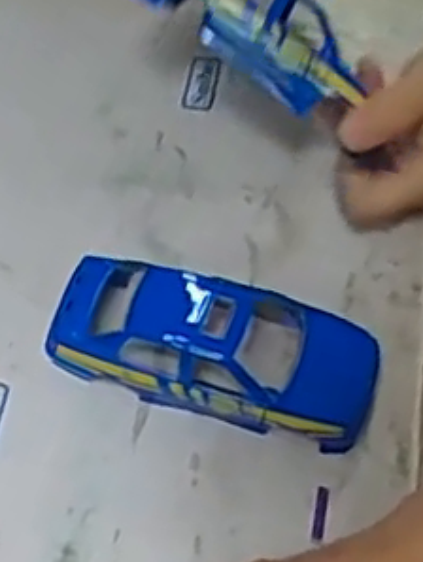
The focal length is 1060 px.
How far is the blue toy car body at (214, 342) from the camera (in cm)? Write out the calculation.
Opposite edges: (58, 303), (374, 395)
Actual size ≈ 13.2 cm
Apparent size = √((374 − 58)² + (395 − 303)²) = 329 px
Depth = focal length × actual size ÷ apparent size = 1060 × 13.2 ÷ 329 = 42.5 cm
